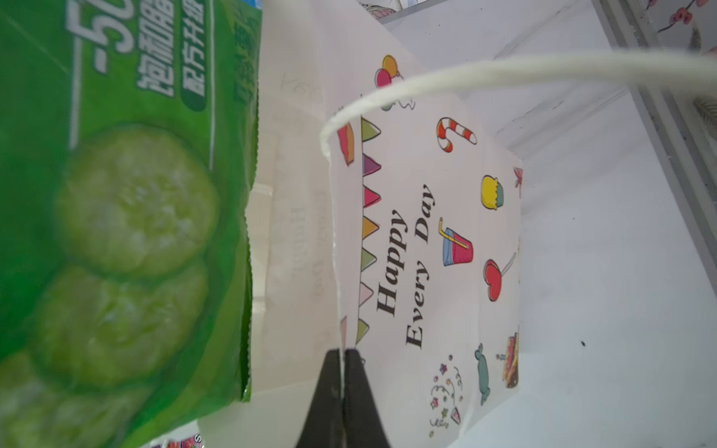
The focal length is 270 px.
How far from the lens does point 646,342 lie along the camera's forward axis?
0.286 m

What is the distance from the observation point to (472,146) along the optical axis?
202 millimetres

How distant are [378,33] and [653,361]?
0.370 meters

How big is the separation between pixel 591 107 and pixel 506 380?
32.5cm

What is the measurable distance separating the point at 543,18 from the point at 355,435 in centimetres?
52.8

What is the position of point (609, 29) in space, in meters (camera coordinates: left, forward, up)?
(-0.327, 0.366, 0.239)

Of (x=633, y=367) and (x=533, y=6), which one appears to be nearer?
(x=633, y=367)

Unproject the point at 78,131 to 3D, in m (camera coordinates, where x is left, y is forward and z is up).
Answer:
(0.065, 0.057, 0.020)

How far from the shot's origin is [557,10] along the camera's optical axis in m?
0.388

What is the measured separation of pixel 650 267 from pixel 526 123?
0.632ft

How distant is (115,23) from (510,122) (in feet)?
1.358

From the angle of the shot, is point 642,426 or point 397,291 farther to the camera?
point 642,426

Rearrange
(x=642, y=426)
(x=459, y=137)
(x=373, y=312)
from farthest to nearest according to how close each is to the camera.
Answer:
(x=642, y=426), (x=459, y=137), (x=373, y=312)

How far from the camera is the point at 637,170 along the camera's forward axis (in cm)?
31.8

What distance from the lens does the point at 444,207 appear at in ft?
0.571

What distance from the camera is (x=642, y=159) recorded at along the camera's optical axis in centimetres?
32.0

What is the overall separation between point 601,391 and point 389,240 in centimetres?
30.1

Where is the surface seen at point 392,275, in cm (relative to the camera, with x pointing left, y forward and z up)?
(-1.6, 13.8, -2.4)

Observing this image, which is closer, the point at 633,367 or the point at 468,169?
the point at 468,169

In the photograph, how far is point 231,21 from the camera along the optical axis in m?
0.085

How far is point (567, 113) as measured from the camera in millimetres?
353

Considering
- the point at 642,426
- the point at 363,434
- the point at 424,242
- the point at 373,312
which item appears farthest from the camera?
the point at 642,426

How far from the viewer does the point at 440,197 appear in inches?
6.74
